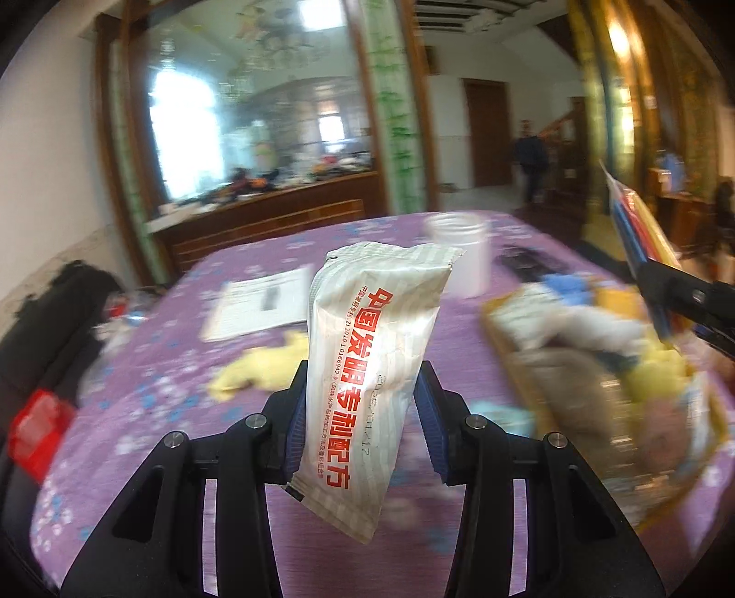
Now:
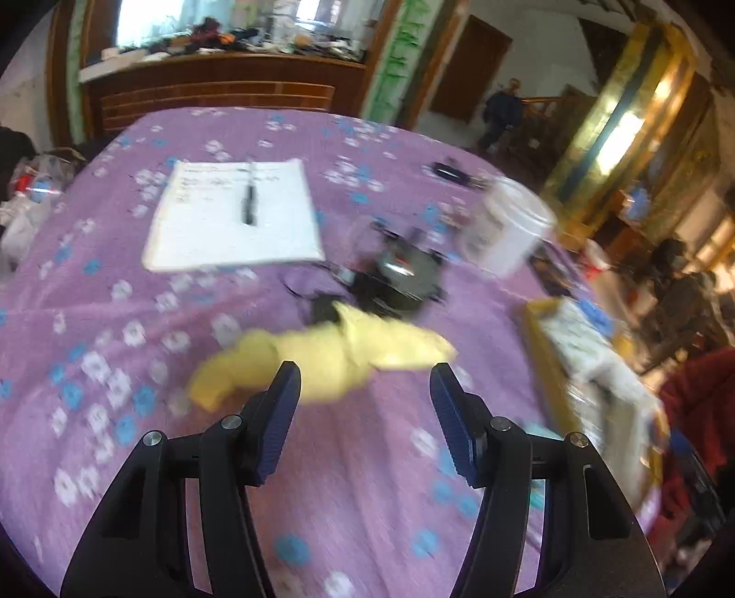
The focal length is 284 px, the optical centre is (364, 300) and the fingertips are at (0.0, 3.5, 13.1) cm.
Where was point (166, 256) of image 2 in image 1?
[218, 333]
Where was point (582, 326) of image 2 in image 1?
[532, 297]
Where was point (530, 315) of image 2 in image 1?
[487, 312]
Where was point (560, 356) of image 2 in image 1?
[506, 333]
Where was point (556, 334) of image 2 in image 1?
[503, 316]
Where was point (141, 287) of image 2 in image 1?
[200, 349]
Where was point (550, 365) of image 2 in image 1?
[503, 345]
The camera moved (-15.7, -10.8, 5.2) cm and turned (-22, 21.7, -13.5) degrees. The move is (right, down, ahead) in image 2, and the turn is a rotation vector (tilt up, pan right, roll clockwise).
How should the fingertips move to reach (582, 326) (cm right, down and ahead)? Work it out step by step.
In image 1: (532, 297)
Lens distortion: too large to triangulate
Depth ≈ 23.7 cm
Right of the camera ≈ 23.4 cm
Down from the camera ≈ 2.8 cm
Offset = (right, down, depth) - fingertips = (23.4, 2.8, 23.7) - (0.0, 3.5, 13.1) = (23.4, -0.7, 10.6) cm
Would closing now pinch that exact spot? no
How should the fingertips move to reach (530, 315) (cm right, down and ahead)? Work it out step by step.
In image 1: (487, 312)
Lens distortion: too large to triangulate
Depth ≈ 27.8 cm
Right of the camera ≈ 18.6 cm
Down from the camera ≈ 1.7 cm
Offset = (right, down, depth) - fingertips = (18.6, 1.7, 27.8) - (0.0, 3.5, 13.1) = (18.6, -1.8, 14.7) cm
Would closing now pinch that exact spot? no
